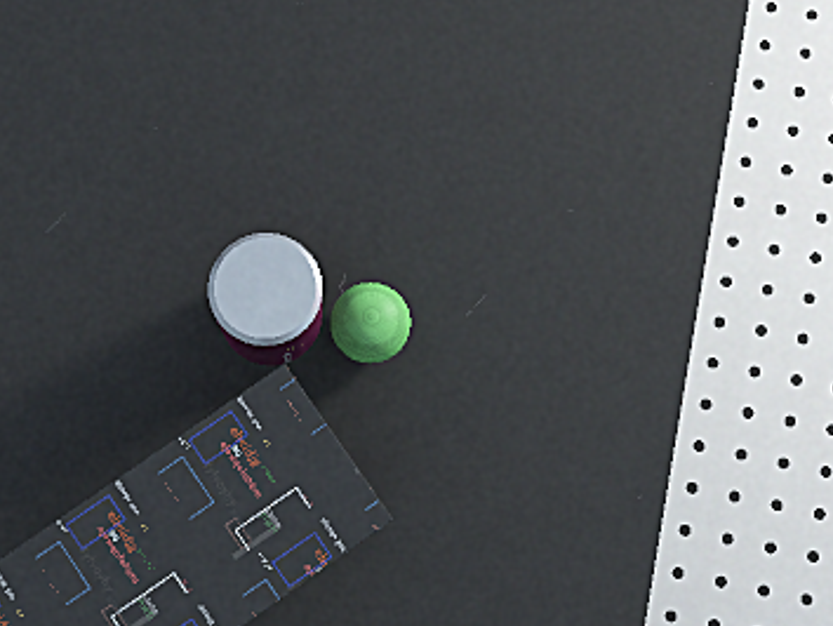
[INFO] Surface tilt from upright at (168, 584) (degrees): 90
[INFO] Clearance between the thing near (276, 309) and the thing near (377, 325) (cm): 0.7
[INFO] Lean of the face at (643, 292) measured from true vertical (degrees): 90
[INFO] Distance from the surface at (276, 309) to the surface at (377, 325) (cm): 8.7
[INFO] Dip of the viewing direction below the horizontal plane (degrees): 79
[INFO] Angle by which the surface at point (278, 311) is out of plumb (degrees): 90
